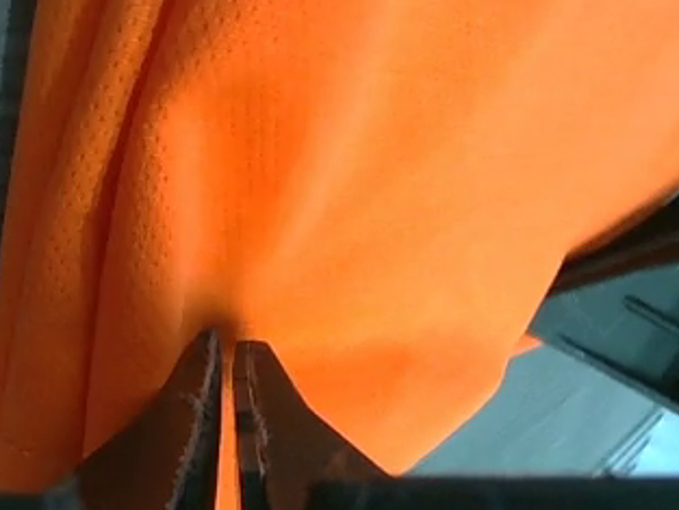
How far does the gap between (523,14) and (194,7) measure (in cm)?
7.7

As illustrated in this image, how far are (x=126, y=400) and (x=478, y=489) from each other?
9.4 cm

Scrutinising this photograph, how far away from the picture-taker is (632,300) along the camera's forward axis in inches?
11.07

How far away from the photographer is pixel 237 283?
136mm

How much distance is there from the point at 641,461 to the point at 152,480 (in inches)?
32.70

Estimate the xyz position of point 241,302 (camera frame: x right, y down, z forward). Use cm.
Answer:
(-1.6, 0.8, 14.0)

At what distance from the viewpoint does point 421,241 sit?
0.590 ft

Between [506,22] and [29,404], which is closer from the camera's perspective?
[29,404]

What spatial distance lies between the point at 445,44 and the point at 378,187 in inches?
1.09

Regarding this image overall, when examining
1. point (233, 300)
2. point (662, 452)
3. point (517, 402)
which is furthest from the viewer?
point (662, 452)

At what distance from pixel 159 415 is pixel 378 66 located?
66 millimetres

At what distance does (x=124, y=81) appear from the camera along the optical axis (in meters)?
0.10

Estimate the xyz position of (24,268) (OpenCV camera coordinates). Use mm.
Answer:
(-42, 2, 110)

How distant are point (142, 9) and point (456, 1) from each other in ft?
0.21

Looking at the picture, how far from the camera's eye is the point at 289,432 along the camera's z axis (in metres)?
0.10

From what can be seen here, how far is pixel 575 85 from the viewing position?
193mm

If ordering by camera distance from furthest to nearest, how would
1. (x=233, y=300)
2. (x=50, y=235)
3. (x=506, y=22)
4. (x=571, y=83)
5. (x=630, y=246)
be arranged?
(x=630, y=246)
(x=571, y=83)
(x=506, y=22)
(x=233, y=300)
(x=50, y=235)

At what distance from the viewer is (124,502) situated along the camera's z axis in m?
0.07

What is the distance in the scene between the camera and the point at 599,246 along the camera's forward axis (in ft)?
0.94

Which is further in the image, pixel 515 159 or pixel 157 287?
pixel 515 159

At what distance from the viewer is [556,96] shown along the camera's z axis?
0.621ft

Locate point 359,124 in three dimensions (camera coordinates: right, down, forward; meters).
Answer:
(0.003, -0.021, 0.139)

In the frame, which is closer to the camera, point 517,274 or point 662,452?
point 517,274
